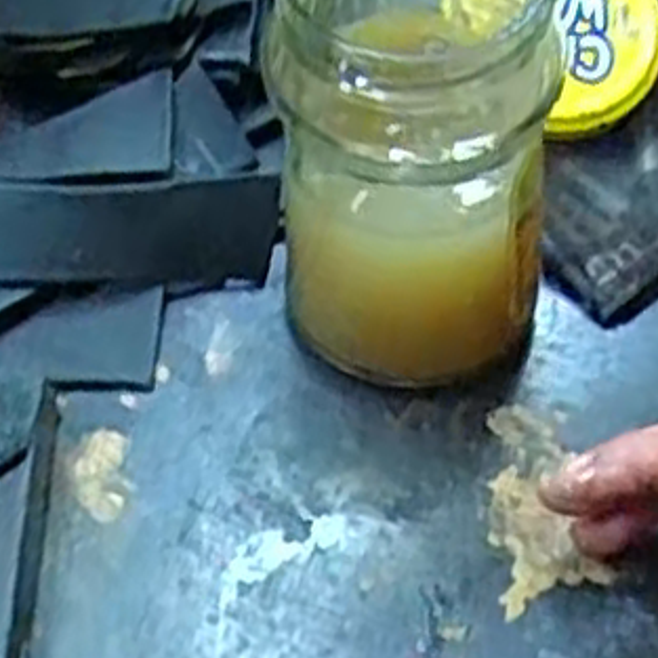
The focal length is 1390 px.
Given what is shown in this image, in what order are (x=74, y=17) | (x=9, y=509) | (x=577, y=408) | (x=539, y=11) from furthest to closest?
(x=74, y=17)
(x=577, y=408)
(x=9, y=509)
(x=539, y=11)

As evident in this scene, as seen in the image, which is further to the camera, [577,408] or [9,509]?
[577,408]

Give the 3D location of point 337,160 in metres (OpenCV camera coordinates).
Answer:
(0.002, -0.043, 0.353)

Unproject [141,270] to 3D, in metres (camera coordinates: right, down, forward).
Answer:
(-0.059, -0.019, 0.441)

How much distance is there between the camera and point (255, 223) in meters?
0.44

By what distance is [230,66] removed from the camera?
0.45m

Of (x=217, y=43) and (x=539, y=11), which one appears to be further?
(x=217, y=43)

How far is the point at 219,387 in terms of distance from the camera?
1.405 ft

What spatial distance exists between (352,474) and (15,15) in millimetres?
207

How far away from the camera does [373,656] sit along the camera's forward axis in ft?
1.23

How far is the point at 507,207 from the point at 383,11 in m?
0.07

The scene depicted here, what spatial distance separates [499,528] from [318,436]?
6.1 centimetres

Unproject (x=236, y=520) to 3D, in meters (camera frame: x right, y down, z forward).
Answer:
(-0.026, 0.055, 0.402)

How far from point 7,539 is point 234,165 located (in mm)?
141

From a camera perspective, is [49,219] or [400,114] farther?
[49,219]

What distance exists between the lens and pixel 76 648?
38.0 cm

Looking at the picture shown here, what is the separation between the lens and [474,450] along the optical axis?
1.355ft

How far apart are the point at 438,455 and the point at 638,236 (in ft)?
0.33

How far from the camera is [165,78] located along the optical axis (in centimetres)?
45.5

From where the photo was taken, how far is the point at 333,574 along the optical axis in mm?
391

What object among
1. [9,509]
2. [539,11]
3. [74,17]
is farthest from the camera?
[74,17]

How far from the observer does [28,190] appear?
432 mm

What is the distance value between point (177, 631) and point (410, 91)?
0.16m
